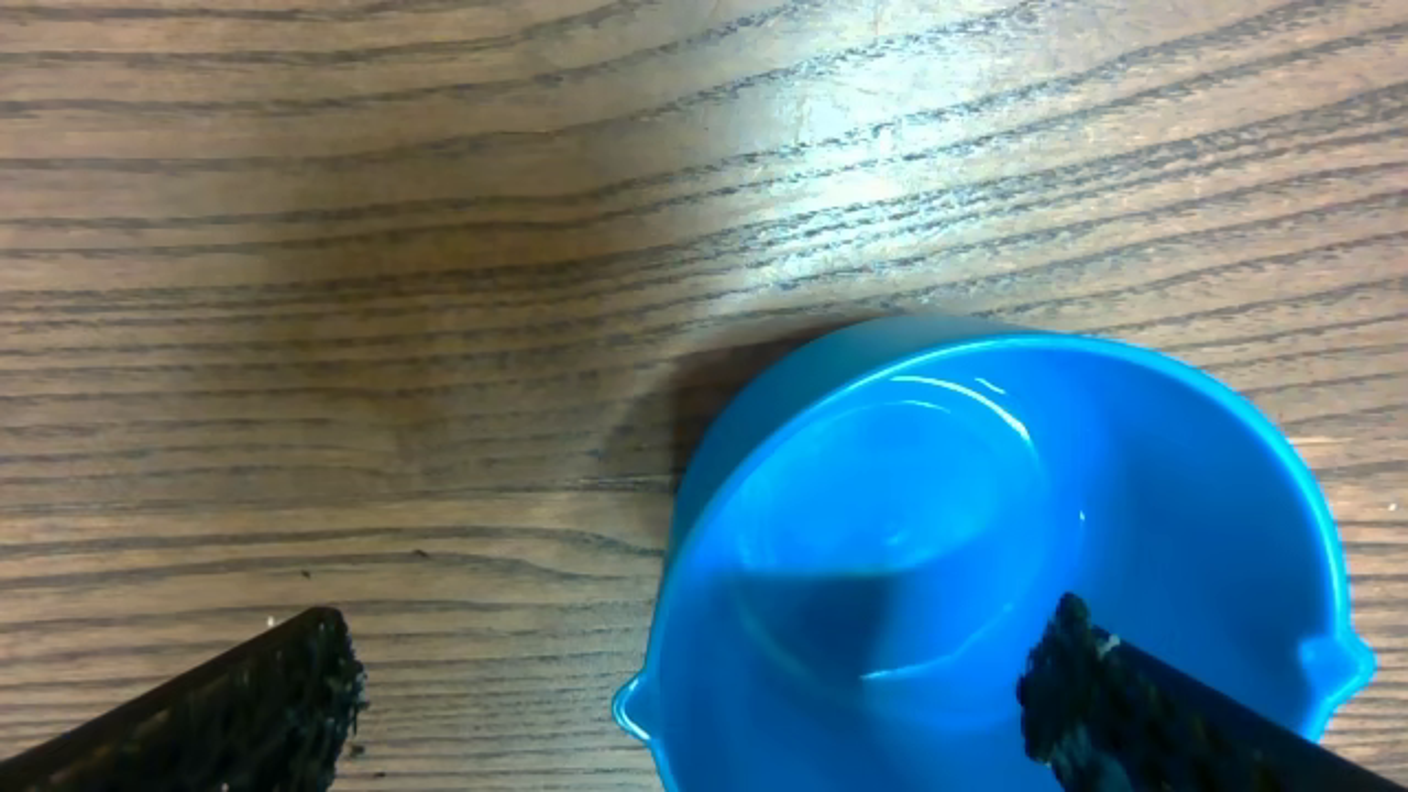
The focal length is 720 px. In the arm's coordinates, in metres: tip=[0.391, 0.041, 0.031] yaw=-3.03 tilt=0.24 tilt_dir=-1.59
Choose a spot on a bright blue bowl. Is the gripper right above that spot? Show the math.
Bright blue bowl: pixel (960, 469)
Spot straight below the gripper: (698, 650)
Error right in the image ≈ 0.048 m
Error up in the image ≈ 0.014 m
Image right, in the arm's axes = (cos(yaw), sin(yaw)) = (cos(-3.03), sin(-3.03)) = (-0.994, -0.111)
Image up, in the arm's axes = (-sin(yaw), cos(yaw)) = (0.111, -0.994)
Move = error right × image right + error up × image up = 0.048 × (-0.994, -0.111) + 0.014 × (0.111, -0.994) = (-0.046, -0.019) m
Target = tip + move = (0.391, 0.041) + (-0.046, -0.019) = (0.345, 0.022) m
Distance to move = √((-0.046)² + (-0.019)²) = 0.050 m
Lined up (within 0.02 m)? 0.050 ≥ 0.02, so no
